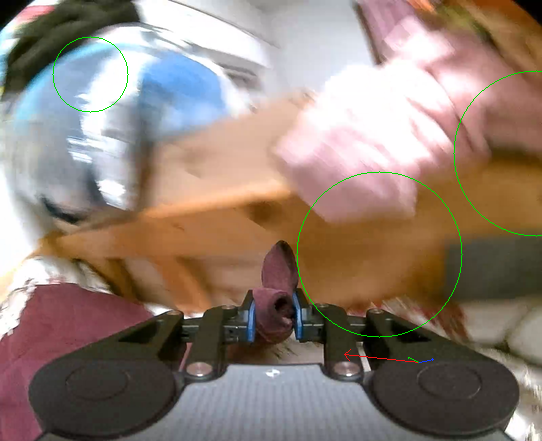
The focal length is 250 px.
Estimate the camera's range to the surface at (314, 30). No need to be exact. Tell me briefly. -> Approximately 147 centimeters.
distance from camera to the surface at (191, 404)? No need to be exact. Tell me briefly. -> Roughly 4 centimeters from the viewpoint.
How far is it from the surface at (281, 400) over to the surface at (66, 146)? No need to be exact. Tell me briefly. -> 21 centimeters
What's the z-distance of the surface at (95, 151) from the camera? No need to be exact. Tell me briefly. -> The camera is 14 centimeters from the surface at (95, 151).
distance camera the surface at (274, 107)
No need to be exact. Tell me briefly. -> Maybe 17 centimeters.
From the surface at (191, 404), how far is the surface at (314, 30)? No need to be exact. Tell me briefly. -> roughly 219 centimeters
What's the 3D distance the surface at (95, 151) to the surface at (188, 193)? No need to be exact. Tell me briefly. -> About 10 centimeters, straight-line.
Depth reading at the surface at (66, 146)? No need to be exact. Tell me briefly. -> The depth is 13 centimeters.
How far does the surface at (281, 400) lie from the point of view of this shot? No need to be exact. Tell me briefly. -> I'd estimate 4 centimeters.
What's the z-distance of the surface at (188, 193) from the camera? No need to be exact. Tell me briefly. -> 23 centimeters or so.
